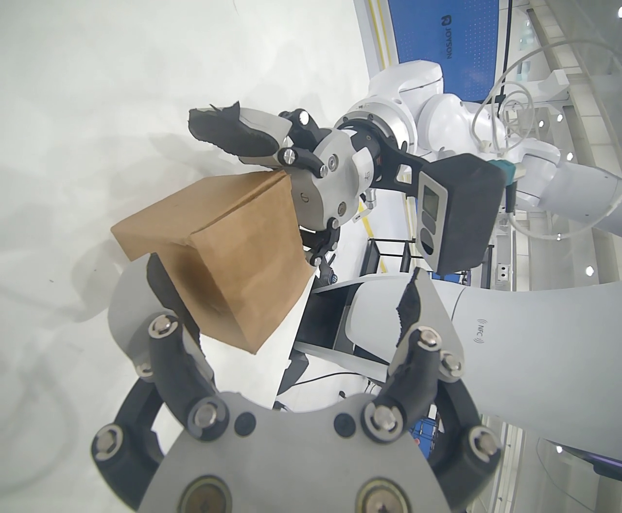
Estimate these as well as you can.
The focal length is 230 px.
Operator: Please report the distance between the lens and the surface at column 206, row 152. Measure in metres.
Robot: Approximately 0.182 m
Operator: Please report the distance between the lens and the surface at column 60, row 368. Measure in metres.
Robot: Approximately 0.116 m
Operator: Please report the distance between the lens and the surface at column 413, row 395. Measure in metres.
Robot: Approximately 0.065 m
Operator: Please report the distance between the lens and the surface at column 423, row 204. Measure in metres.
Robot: Approximately 0.143 m
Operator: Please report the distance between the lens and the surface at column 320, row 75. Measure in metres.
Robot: Approximately 0.326 m
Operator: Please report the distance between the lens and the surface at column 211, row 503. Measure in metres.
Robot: Approximately 0.045 m
